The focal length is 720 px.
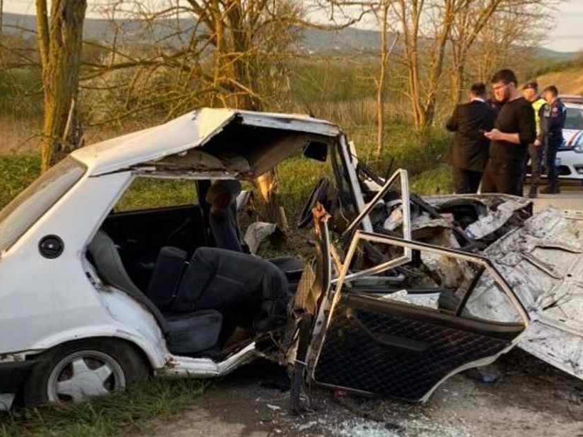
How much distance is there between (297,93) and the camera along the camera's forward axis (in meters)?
10.9

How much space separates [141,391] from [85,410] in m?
0.31

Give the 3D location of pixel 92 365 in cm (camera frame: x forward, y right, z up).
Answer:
(390, -108, -80)

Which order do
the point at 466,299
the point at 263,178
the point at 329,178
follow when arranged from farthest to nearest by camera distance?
1. the point at 263,178
2. the point at 329,178
3. the point at 466,299

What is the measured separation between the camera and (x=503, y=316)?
423cm

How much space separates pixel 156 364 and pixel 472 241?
250cm

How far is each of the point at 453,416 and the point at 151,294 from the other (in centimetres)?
195

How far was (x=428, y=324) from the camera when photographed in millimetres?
3803

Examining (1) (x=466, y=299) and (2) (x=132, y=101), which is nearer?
(1) (x=466, y=299)

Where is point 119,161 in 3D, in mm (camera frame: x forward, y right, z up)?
(3955, -942, 311)

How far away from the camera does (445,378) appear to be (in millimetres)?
3932

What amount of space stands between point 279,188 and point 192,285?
668 cm

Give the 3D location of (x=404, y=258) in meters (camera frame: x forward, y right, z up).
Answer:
(4.05, 0.63, -0.23)

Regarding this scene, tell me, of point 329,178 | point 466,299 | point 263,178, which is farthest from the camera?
point 263,178

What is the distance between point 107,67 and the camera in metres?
8.51

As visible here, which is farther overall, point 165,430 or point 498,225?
point 498,225

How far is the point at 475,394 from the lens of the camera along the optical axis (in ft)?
14.3

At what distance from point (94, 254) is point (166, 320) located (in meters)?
0.65

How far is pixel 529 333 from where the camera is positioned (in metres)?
4.26

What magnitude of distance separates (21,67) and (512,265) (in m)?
6.13

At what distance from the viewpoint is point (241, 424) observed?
3.87 m

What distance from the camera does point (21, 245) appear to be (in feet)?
12.2

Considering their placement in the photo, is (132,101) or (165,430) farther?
(132,101)
